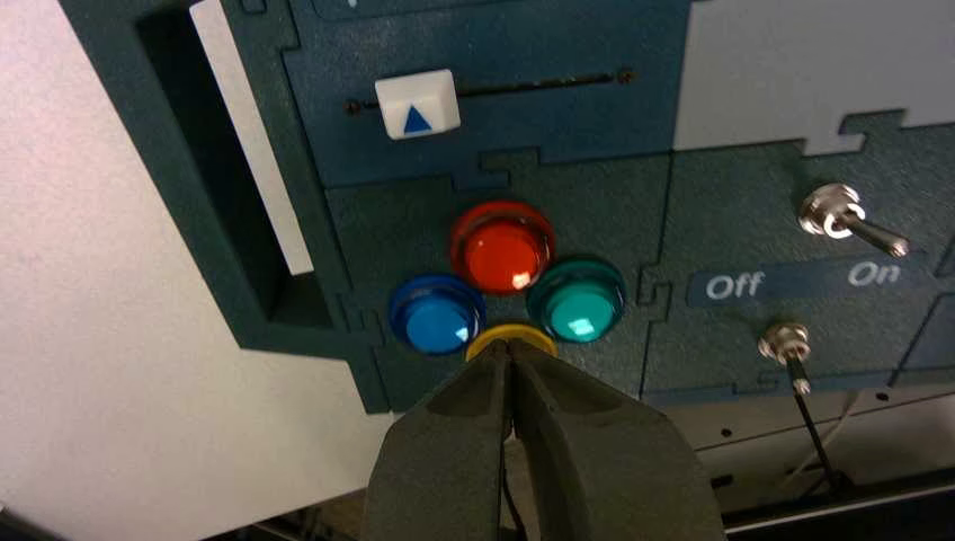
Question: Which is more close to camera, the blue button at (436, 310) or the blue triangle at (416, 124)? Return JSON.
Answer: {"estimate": "blue triangle"}

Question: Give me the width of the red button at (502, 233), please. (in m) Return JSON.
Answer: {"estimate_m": 0.031}

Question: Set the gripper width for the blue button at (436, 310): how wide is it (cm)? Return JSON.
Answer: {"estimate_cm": 3.1}

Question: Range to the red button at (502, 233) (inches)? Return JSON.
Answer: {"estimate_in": 5.6}

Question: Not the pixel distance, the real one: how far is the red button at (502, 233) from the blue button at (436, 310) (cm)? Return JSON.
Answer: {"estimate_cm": 3.4}

